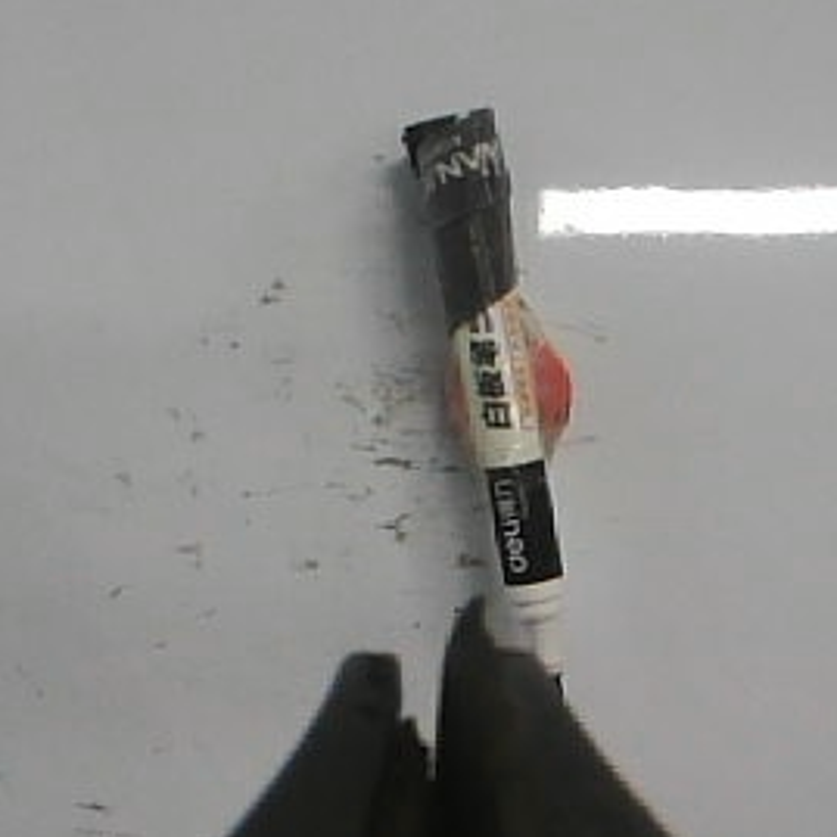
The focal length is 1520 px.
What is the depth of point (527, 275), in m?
0.369
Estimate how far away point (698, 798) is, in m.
0.381
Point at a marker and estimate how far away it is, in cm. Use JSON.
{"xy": [511, 374], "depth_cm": 34.5}
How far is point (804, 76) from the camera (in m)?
0.365
